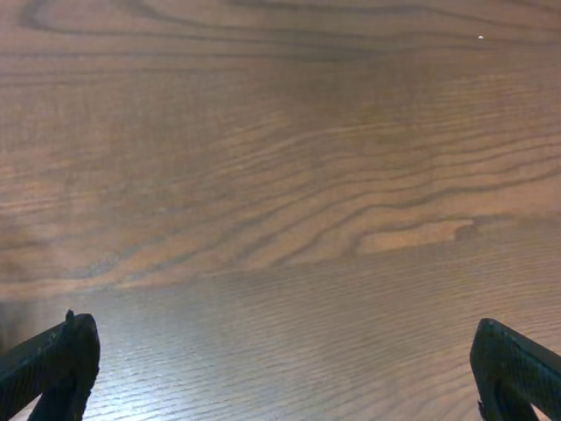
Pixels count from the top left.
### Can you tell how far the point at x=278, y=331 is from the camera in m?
0.340

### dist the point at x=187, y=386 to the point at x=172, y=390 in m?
0.013

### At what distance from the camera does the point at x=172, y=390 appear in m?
0.327

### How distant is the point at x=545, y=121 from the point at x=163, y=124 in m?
0.385

